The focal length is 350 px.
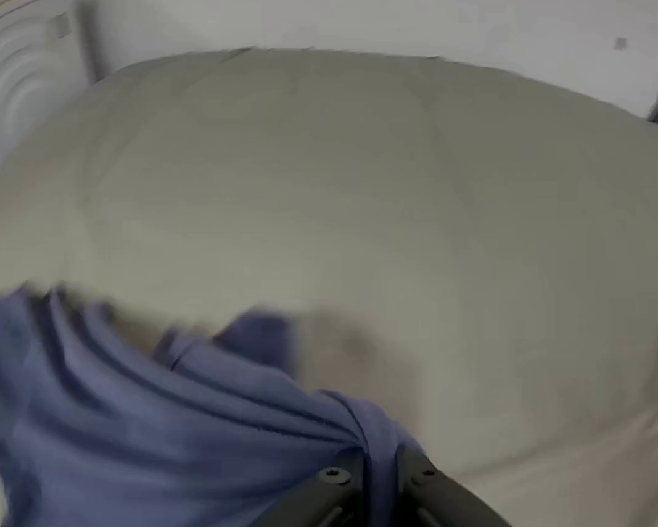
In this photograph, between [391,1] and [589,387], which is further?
[391,1]

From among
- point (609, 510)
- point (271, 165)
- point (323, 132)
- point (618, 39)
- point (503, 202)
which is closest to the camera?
point (609, 510)

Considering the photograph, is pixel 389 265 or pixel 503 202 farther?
pixel 503 202

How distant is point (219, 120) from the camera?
1.579 ft

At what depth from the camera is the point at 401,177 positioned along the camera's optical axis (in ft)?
1.207

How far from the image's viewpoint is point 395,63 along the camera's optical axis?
0.694m

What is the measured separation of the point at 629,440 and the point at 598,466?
0.039m

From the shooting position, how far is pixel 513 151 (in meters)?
0.424

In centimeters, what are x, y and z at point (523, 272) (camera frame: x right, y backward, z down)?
(16.9, -27.5, 0.5)

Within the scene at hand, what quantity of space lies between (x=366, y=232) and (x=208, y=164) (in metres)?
0.216

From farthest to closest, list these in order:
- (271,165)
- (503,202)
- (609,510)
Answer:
(271,165) → (503,202) → (609,510)

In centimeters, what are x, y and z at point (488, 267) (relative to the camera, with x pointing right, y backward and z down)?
(13.6, -27.9, 0.2)

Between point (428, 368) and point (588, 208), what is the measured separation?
0.309 meters

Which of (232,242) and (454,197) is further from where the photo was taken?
(454,197)

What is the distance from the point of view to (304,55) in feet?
2.373

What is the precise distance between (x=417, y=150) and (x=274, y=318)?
10.96 inches

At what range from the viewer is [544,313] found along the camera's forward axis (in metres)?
0.245

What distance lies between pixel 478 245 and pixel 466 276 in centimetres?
4.2

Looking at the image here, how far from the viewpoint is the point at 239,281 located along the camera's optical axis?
10.83 inches

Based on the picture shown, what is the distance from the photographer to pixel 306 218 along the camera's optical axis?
1.057ft

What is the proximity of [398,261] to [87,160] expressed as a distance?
470mm

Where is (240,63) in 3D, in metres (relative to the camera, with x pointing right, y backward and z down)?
(-0.209, -0.704, -0.450)

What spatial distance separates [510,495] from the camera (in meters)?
0.160
